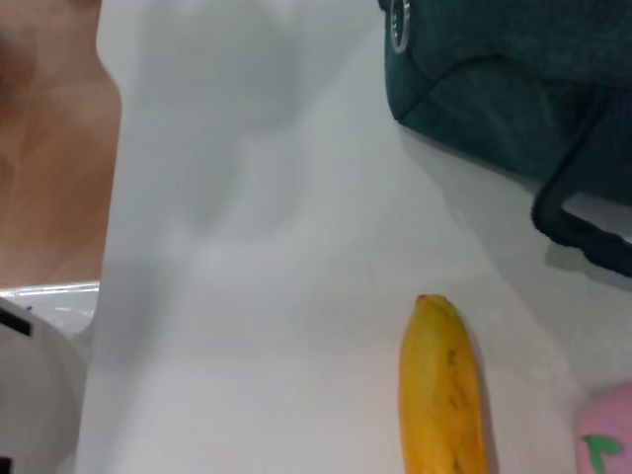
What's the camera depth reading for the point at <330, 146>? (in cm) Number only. 33.2
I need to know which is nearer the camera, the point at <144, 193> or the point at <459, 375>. point at <459, 375>
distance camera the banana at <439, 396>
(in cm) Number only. 24.4
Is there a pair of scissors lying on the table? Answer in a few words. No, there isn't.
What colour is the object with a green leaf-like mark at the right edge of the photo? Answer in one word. Pink
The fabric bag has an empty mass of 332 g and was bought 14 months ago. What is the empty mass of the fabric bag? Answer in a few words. 332 g
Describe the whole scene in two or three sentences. A white tabletop holds a yellow banana near the bottom and a dark teal fabric bag with a strap at the upper right. Part of a pink object with a green mark shows at the lower right edge. Brownish floor is visible beyond the table on the left.
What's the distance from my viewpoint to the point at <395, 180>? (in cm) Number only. 32.0
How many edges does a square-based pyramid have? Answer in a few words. Eight edges
